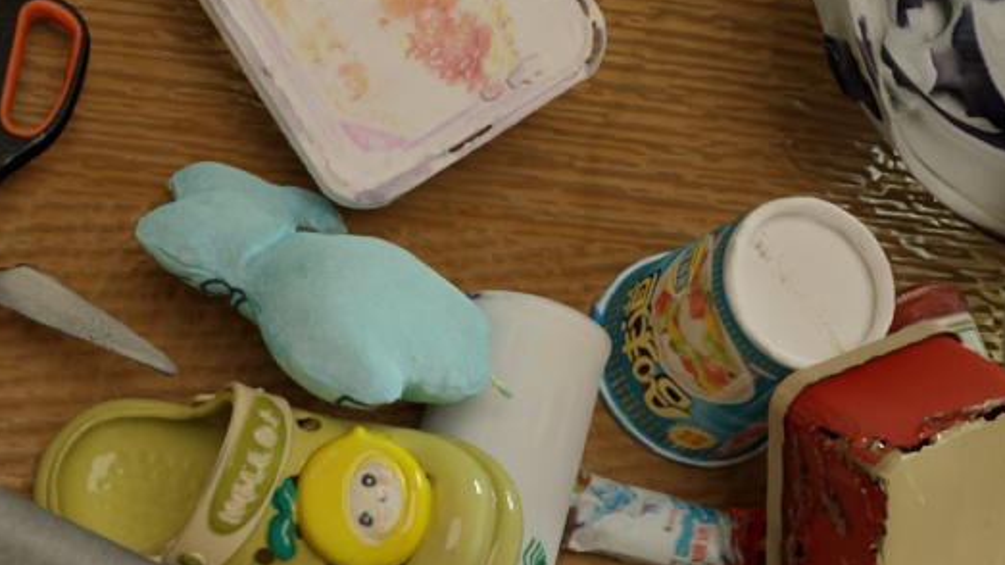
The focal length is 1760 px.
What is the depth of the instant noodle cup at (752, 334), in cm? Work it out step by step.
Opposite edges: (620, 425), (849, 212)
Real size ≈ 12.7 cm
Size in pixels = √((849 − 620)² + (425 − 212)²) = 313 px
Distance = focal length × real size / size in pixels = 1760 × 12.7 / 313 = 71.4 cm
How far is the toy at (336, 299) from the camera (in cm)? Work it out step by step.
Opposite edges: (174, 173), (481, 392)
Real size ≈ 14.4 cm
Size in pixels = √((481 − 174)² + (392 − 173)²) = 377 px
Distance = focal length × real size / size in pixels = 1760 × 14.4 / 377 = 67.2 cm
